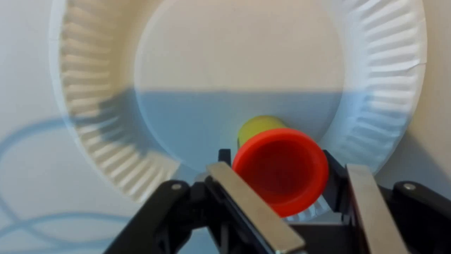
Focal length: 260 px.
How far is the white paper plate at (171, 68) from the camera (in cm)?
16.2
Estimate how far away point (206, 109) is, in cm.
17.8
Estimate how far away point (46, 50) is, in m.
0.165
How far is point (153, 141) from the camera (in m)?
0.187
